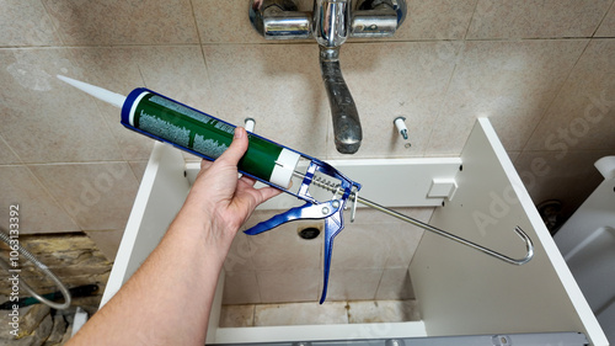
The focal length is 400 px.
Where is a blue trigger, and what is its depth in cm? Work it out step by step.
Location: (316, 207)
Edge pixels: (320, 302), (327, 164)
Size in pixels = sqrt((327 - 320)**2 + (302 - 164)**2) = 138 px
Actual size ~ 14.2 cm
Distance from the camera = focal length * actual size / size in pixels = 400 * 14.2 / 138 = 41.2 cm
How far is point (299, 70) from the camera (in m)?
0.483
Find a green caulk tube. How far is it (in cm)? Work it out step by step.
Location: (196, 132)
Edge pixels: (58, 75), (294, 169)
Size in pixels = sqrt((294 - 58)**2 + (169 - 75)**2) = 254 px
Actual size ~ 25.7 cm
Distance from the camera = focal length * actual size / size in pixels = 400 * 25.7 / 254 = 40.5 cm
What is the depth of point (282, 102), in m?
0.520
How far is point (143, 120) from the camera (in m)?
0.399
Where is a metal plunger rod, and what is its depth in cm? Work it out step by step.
Location: (432, 228)
Edge pixels: (294, 174), (530, 257)
Size in pixels = sqrt((530 - 294)**2 + (257 - 174)**2) = 250 px
Actual size ~ 26.9 cm
Distance from the camera = focal length * actual size / size in pixels = 400 * 26.9 / 250 = 43.0 cm
